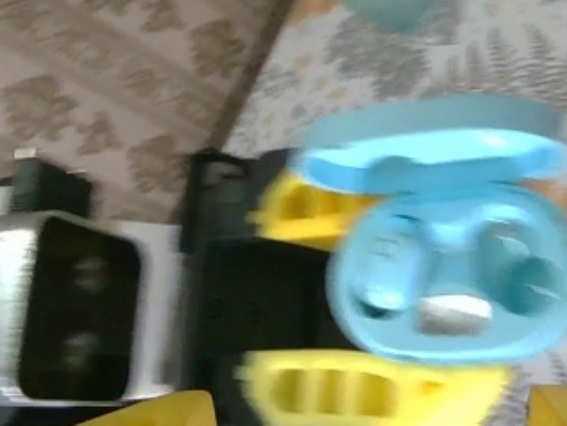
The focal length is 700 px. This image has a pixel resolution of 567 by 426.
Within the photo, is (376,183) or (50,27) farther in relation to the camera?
(50,27)

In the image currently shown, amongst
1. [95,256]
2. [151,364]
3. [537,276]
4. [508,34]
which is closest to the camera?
[537,276]

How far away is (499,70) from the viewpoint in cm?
48.2

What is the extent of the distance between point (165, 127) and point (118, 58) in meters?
0.090

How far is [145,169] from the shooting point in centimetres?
76.6

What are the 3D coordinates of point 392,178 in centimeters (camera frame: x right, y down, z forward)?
(2.7, -0.9, 16.9)

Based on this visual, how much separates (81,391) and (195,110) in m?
0.635

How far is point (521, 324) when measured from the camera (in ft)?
0.477

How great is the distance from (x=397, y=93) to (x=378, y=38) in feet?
0.234

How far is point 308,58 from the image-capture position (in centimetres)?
66.8

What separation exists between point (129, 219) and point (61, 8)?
0.227m

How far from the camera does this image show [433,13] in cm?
55.6

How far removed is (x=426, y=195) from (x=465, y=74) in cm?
36.8

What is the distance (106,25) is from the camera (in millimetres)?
705

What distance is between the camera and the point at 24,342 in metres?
0.155

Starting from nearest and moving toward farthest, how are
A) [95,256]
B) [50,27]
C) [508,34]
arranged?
[95,256] < [508,34] < [50,27]

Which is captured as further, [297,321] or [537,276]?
[297,321]

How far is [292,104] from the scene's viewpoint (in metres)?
0.657

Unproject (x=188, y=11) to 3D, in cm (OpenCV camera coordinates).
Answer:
(-10.0, -21.5, 74.7)

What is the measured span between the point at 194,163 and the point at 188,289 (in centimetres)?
4.3

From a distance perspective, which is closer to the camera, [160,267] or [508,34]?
[160,267]

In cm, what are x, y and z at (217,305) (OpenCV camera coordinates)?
(-1.8, 2.6, 20.7)

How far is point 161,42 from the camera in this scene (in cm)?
74.0
